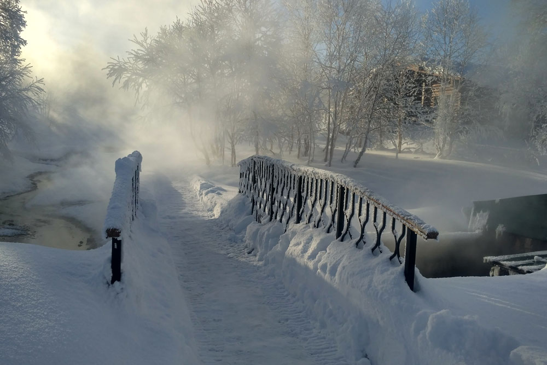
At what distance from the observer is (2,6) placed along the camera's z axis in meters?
19.0

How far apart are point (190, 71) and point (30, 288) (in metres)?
22.2

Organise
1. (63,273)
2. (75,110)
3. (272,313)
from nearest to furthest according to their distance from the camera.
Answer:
(63,273) → (272,313) → (75,110)

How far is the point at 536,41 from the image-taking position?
19.4 meters

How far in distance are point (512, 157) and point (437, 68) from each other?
7956 mm

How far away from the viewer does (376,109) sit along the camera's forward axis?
72.4ft

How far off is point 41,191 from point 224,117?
11.0 metres

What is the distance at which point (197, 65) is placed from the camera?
2319cm

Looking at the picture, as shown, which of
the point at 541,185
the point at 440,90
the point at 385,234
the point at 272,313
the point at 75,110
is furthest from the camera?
the point at 75,110

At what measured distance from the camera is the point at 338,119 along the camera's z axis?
24.8 metres

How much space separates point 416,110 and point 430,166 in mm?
7344

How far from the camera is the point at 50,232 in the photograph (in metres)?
9.71

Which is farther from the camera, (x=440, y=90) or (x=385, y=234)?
(x=440, y=90)

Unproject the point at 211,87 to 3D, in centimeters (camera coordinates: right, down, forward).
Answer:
(-362, -556, 2364)

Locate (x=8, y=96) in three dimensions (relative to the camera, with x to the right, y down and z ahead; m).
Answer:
(-13.40, -4.37, 20.34)

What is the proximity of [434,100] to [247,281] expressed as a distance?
1207 inches

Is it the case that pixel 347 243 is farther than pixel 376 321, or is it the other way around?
pixel 347 243

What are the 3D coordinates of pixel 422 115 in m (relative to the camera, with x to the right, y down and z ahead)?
(10.50, -4.74, 28.34)

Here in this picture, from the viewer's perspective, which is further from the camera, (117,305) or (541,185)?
(541,185)

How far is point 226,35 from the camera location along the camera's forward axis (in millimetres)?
22562

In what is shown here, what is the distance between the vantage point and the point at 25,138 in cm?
2283

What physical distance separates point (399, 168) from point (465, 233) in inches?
376

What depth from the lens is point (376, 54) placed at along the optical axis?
837 inches
